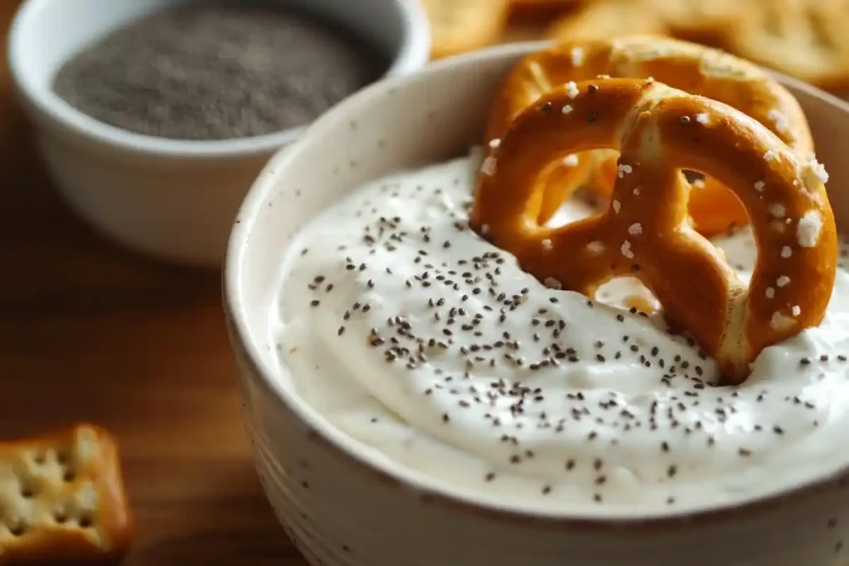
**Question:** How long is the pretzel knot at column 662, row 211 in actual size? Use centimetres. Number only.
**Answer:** 6.1

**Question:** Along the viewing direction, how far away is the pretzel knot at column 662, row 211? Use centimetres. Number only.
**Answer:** 26.9

